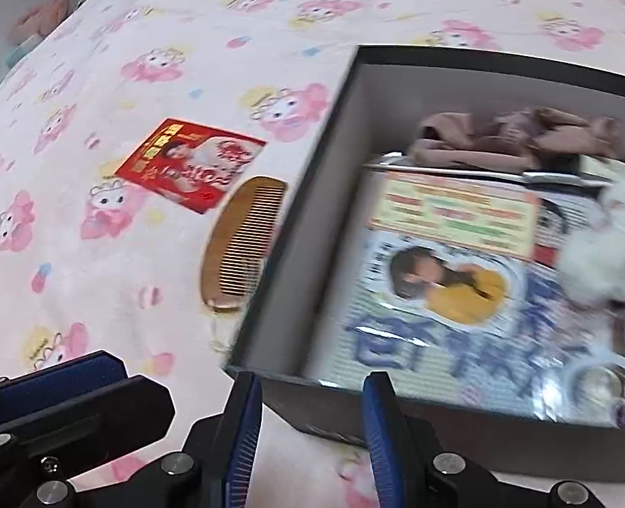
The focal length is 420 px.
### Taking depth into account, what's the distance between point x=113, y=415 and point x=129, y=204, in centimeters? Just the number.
32.2

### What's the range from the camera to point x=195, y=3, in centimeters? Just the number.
59.9

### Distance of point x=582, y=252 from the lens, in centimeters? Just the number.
19.0

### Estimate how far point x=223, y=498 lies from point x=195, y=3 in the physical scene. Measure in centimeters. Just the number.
72.9

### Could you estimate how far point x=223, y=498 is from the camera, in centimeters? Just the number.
6.8

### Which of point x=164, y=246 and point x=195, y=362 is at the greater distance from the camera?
point x=164, y=246

